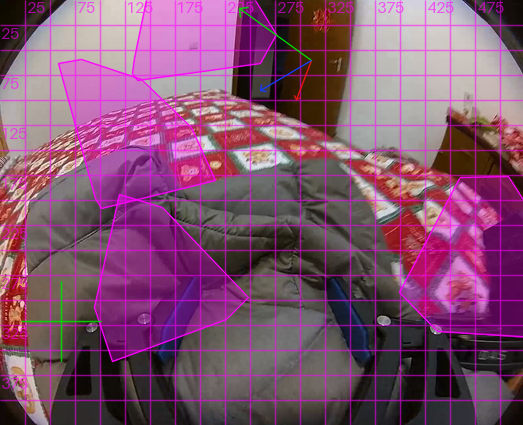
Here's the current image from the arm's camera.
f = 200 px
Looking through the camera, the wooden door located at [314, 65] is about 5 ft away.
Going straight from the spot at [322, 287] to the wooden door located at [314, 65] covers 8 ft.
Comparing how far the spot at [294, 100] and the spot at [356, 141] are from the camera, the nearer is the spot at [356, 141].
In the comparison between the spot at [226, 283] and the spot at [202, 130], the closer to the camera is the spot at [226, 283].
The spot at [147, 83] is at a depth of 4 ft.
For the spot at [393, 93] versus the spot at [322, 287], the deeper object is the spot at [393, 93].
